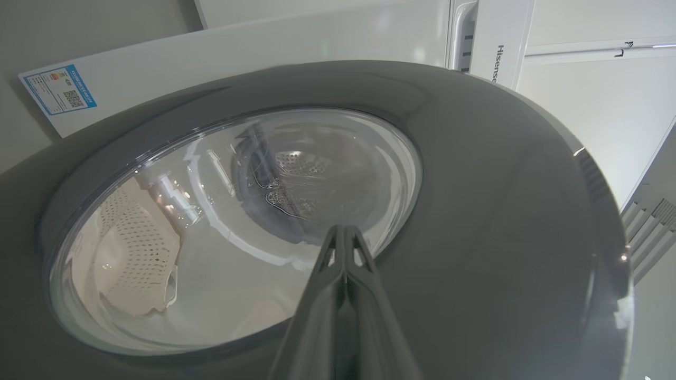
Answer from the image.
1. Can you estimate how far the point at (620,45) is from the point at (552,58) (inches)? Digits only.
8.7
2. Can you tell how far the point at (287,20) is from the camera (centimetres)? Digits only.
29.1
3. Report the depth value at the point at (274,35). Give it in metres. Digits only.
0.300
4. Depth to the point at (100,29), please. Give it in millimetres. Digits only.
474
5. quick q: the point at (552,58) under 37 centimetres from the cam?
No.
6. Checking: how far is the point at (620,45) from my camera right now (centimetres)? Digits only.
75.2
